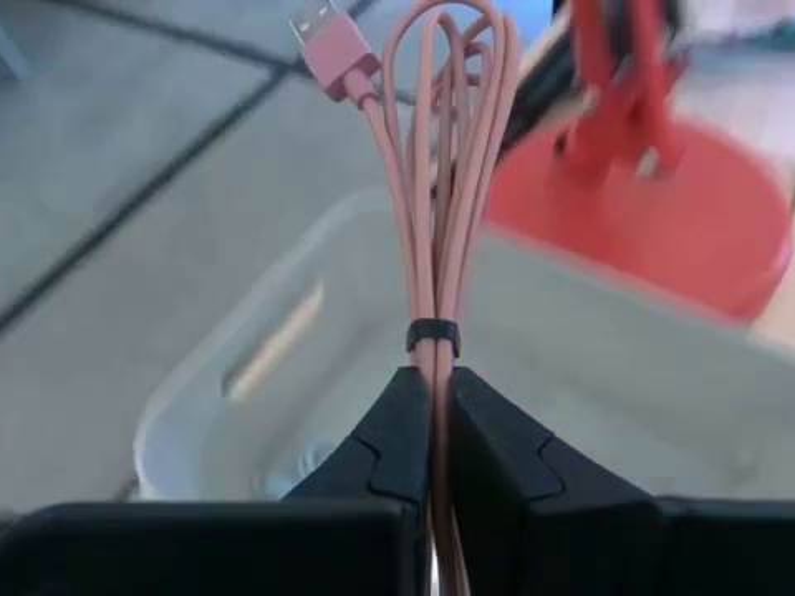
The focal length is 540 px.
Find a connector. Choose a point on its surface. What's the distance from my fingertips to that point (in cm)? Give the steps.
Where the fingertips would meet: pixel (437, 396), depth ≈ 11.0 cm
Connector: pixel (342, 60), depth ≈ 12.2 cm
Ahead = object depth - fingertip depth = 12.2 - 11.0 = 1.2 cm
Right of the fingertips ≈ -2.1 cm
Down from the fingertips ≈ -7.4 cm
Distance = √(ahead² + right² + down²) = √(1.2² + (-2.1)² + (-7.4)²) = 7.8 cm
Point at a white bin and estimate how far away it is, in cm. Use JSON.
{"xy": [713, 416], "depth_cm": 20.1}
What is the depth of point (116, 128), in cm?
217.9
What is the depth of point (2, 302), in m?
1.802
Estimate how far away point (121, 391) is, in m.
1.489
